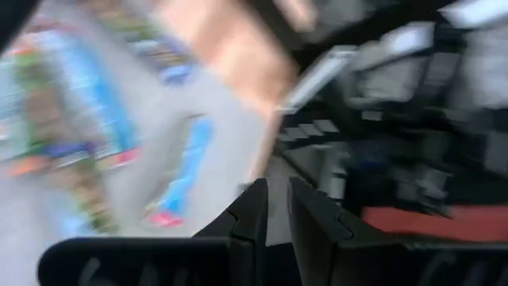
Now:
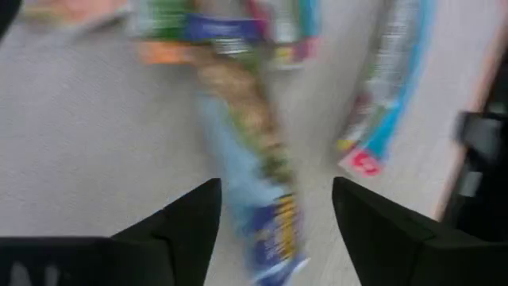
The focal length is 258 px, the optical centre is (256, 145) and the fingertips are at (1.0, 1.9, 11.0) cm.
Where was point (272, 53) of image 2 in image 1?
[102, 160]
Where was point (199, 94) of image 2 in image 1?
[49, 188]
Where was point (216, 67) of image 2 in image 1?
[63, 170]
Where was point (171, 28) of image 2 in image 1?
[35, 150]
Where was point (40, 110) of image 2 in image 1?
out of view
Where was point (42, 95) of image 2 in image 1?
out of view
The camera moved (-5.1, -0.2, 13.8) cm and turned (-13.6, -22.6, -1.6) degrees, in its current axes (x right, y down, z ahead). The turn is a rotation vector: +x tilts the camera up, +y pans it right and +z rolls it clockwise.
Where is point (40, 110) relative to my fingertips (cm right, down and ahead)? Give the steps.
Match in image 1: out of view, so can't triangulate
Depth by eye ~ 10.8 cm
Right of the camera ~ -9.2 cm
Down from the camera ~ -1.5 cm
Offset = (right, down, depth) - fingertips = (-9.2, -1.5, 10.8) - (1.0, 1.9, 11.0) = (-10.2, -3.4, -0.2) cm
Between the fingers? no
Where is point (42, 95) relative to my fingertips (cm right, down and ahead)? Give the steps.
Match in image 1: out of view, so can't triangulate
Depth by eye ~ 10.8 cm
Right of the camera = (x - centre x) * depth / focal length = (42 - 256) * 10.8 / 258 = -9.0 cm
Down from the camera = (y - centre y) * depth / focal length = (95 - 145) * 10.8 / 258 = -2.1 cm
Offset = (right, down, depth) - fingertips = (-9.0, -2.1, 10.8) - (1.0, 1.9, 11.0) = (-10.0, -4.0, -0.2) cm
Between the fingers? no
